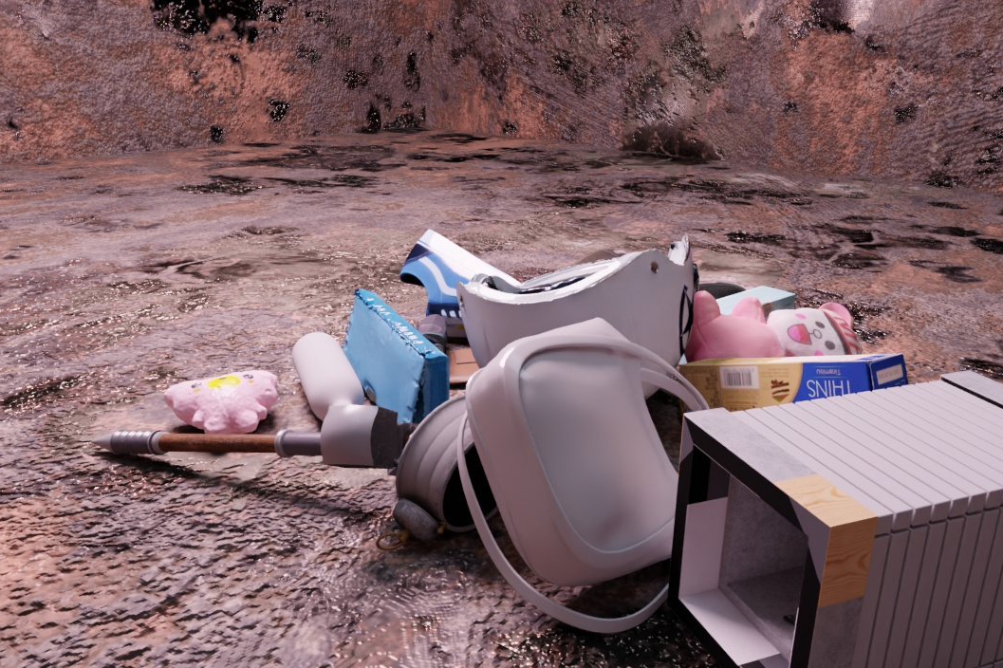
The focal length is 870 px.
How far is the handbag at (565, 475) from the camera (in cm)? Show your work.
Opposite edges: (593, 318), (593, 632)
Physical size: about 23.5 cm
Apparent size = 632 - 318 = 314 px
Distance = focal length * physical size / apparent size = 870 * 23.5 / 314 = 65.1 cm
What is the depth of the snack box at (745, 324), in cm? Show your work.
Opposite edges: (694, 308), (792, 303)
Physical size: about 11.9 cm
Apparent size = sqrt((792 - 694)^2 + (308 - 303)^2) = 98 px
Distance = focal length * physical size / apparent size = 870 * 11.9 / 98 = 105.6 cm
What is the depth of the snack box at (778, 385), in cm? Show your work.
Opposite edges: (694, 386), (907, 377)
Physical size: about 18.7 cm
Apparent size = sqrt((907 - 694)^2 + (386 - 377)^2) = 213 px
Distance = focal length * physical size / apparent size = 870 * 18.7 / 213 = 76.4 cm
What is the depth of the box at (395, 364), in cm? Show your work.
Opposite edges: (350, 313), (448, 399)
Physical size: about 13.2 cm
Apparent size = sqrt((448 - 350)^2 + (399 - 313)^2) = 130 px
Distance = focal length * physical size / apparent size = 870 * 13.2 / 130 = 88.3 cm
